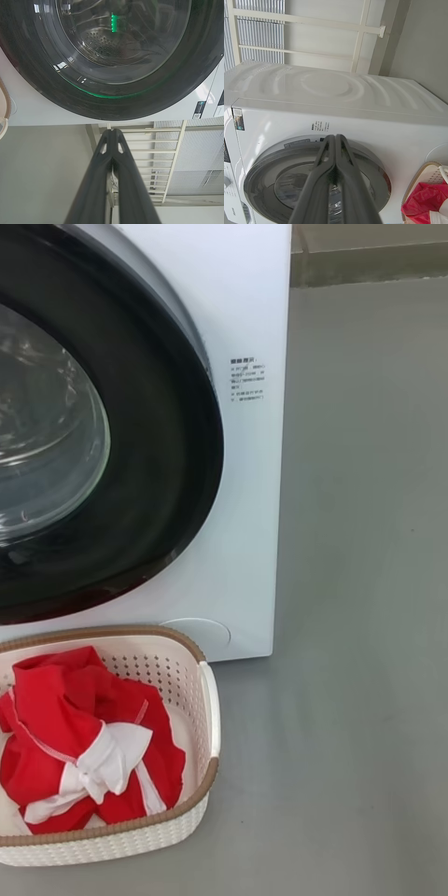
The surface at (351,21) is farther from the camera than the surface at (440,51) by 45 cm.
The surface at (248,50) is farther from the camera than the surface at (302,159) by 71 cm.
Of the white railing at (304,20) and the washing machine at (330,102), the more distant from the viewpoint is the white railing.
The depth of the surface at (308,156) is 46 cm.
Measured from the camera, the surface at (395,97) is 60 cm away.
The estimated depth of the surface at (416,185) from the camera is 57 cm.
